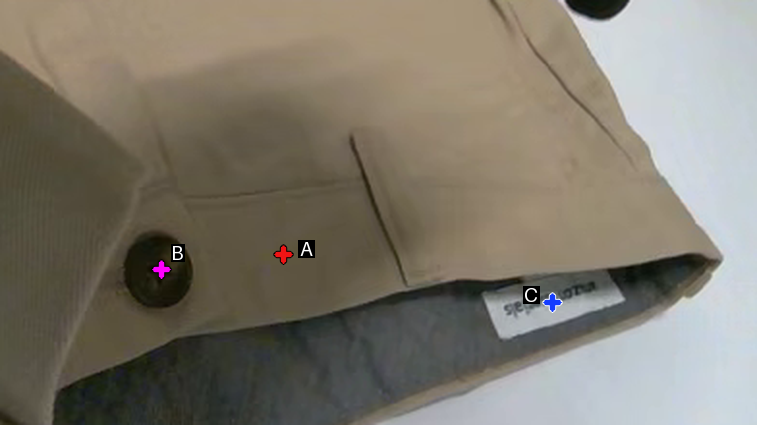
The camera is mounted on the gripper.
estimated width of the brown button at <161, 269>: 1.8 cm.
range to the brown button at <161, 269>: 19.5 cm.
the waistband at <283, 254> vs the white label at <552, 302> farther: The white label.
